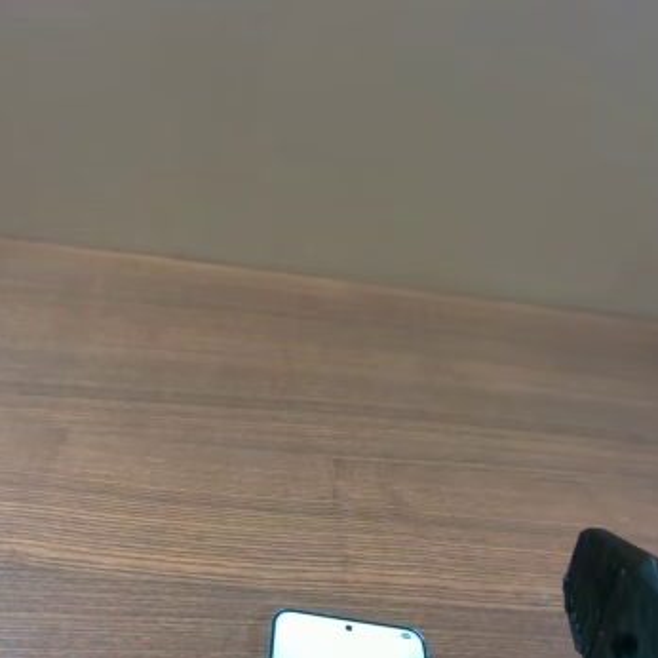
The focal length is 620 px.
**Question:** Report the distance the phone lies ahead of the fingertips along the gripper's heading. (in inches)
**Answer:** 4.3

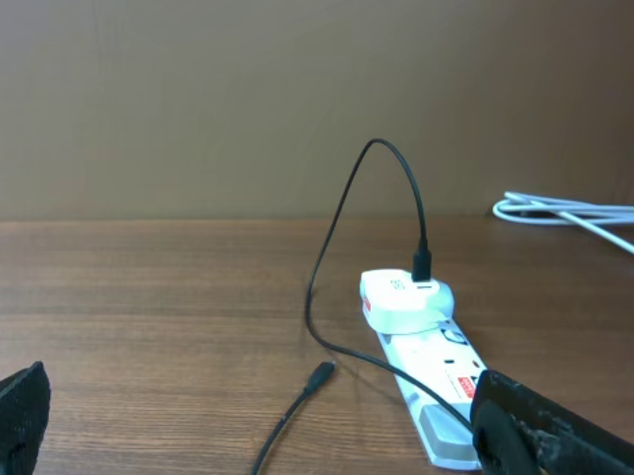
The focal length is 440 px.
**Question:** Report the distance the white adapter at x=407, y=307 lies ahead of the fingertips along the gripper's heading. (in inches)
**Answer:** 8.4

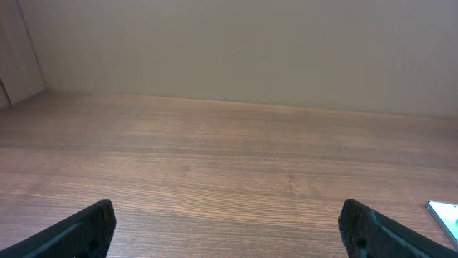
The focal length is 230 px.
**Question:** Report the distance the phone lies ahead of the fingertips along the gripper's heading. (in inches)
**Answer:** 6.9

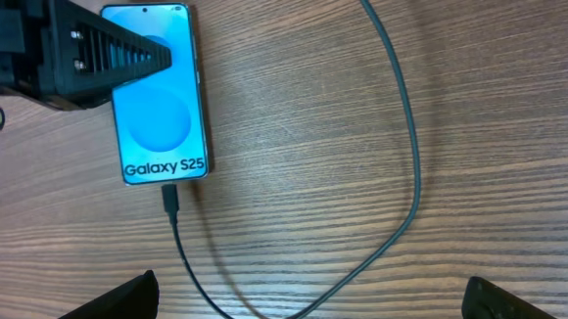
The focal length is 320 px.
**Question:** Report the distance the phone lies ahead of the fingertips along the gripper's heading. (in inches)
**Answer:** 7.4

